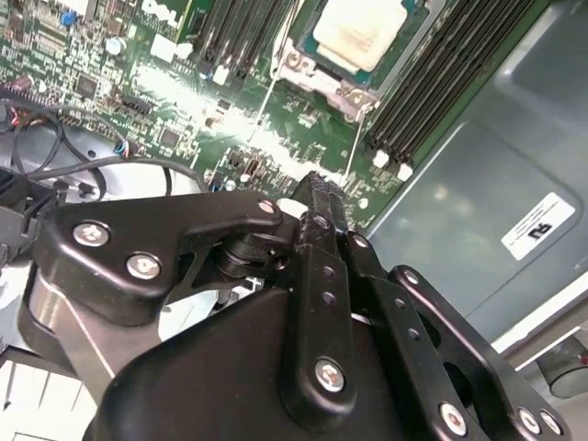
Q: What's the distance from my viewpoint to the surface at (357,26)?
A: Its depth is about 20.6 cm.
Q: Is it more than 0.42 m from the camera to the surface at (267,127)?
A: No.
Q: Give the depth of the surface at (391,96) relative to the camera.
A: I'd say 23.4 cm.
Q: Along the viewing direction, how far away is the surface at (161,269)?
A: Depth: 7.0 cm.
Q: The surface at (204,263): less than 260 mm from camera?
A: Yes.
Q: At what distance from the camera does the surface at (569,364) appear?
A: Estimated at 158.6 cm.
